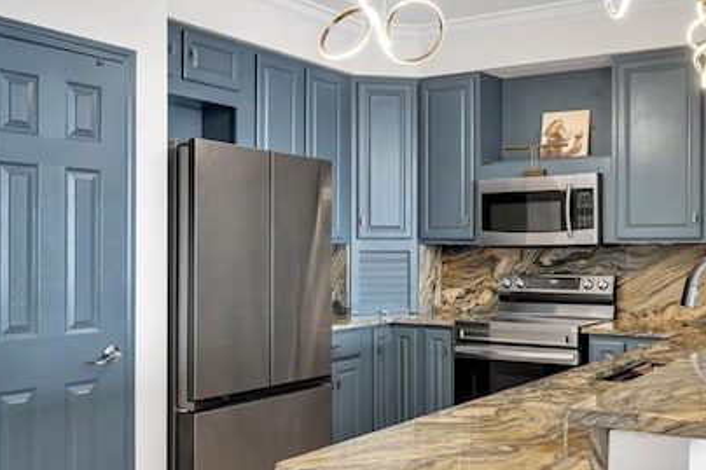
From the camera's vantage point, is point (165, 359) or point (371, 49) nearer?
point (165, 359)

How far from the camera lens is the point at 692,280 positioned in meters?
2.23

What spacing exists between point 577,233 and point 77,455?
2.81 meters

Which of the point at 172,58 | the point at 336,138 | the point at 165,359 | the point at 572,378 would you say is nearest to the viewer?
the point at 572,378

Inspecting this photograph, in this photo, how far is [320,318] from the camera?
4013 mm

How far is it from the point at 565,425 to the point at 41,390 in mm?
1928

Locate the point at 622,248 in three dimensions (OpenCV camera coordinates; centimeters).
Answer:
(158, 8, 474)

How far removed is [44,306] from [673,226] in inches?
120

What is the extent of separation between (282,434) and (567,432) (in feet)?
7.33

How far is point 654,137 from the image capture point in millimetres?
4335

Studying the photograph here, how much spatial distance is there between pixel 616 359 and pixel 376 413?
2.29 metres

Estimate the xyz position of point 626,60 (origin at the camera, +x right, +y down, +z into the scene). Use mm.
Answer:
(1492, -954, 4478)

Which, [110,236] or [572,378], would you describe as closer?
[572,378]

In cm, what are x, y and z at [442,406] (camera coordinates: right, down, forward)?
(52, 98, 470)

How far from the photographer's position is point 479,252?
5.30 meters

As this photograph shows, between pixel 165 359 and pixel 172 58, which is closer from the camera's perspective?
pixel 165 359

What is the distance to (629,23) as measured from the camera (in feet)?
14.7

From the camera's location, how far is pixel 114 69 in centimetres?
326

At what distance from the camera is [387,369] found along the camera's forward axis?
479 cm

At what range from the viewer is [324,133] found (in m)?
4.89

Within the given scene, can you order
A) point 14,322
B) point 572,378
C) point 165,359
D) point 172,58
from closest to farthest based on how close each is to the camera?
point 572,378, point 14,322, point 165,359, point 172,58

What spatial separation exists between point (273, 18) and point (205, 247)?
1.67 m

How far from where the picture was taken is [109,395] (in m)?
3.17
